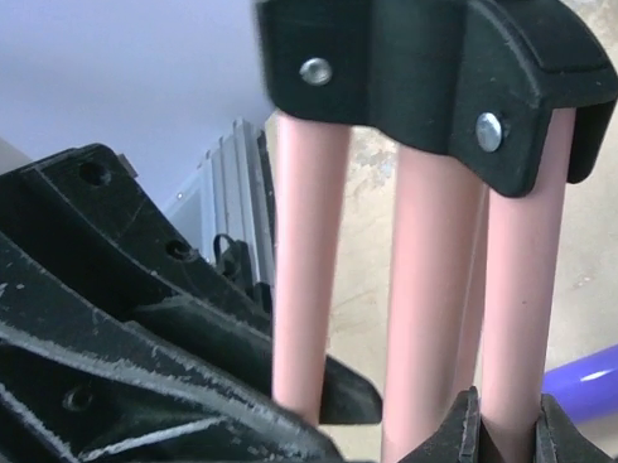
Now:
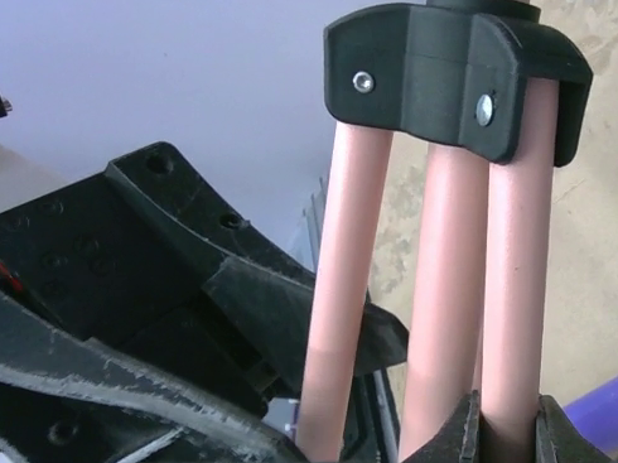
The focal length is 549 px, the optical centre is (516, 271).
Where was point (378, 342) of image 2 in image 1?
moved
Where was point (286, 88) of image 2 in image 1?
[218, 17]
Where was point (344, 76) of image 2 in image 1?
moved
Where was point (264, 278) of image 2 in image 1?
moved
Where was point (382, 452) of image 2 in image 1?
hidden
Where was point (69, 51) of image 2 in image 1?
out of view
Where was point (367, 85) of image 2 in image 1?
moved
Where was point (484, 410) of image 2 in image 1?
moved
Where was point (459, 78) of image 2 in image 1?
moved
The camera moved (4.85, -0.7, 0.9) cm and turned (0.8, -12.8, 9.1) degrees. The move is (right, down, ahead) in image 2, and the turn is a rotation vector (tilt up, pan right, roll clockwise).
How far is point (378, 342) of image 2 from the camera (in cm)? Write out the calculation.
Match in image 1: it moved, so can't triangulate
Estimated depth ≈ 16.0 cm
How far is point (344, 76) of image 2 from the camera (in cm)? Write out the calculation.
Match in image 1: it moved, so can't triangulate
Estimated depth ≈ 11.4 cm
